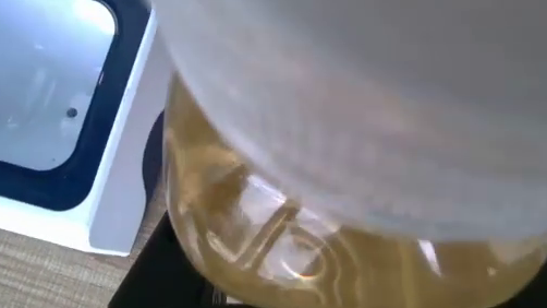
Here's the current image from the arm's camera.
Estimate depth: the spot at pixel (53, 185). In meters, please. Return JSON. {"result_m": 0.129}
How far do you reckon the spot at pixel (95, 253) is from the spot at pixel (144, 66) (meters)? Return JSON. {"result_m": 0.103}
What depth does the camera see the spot at pixel (57, 262) at (meters)? Return JSON. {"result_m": 0.181}
How far off is the spot at pixel (44, 257) from the spot at pixel (57, 262) (meters)? Return JSON. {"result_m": 0.007}
What's the distance from my viewpoint to the spot at pixel (44, 257) (meters)? Return JSON. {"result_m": 0.182}
Which one is more distant from the lens: the spot at pixel (144, 66) or the spot at pixel (95, 253)? Return JSON. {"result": "spot at pixel (95, 253)"}
